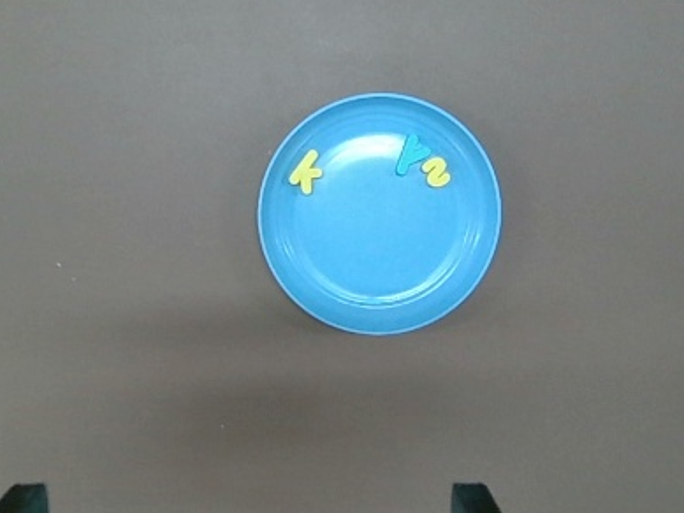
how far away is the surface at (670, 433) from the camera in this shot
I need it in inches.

24.4in.

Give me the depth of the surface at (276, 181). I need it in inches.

Maybe 21.7in.

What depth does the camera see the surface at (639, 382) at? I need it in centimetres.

It's roughly 61.2cm from the lens.

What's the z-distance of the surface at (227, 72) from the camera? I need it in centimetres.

The camera is 55.6cm from the surface at (227, 72).

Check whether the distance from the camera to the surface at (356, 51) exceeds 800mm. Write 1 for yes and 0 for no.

0

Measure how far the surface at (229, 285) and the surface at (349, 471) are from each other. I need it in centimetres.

19.7cm

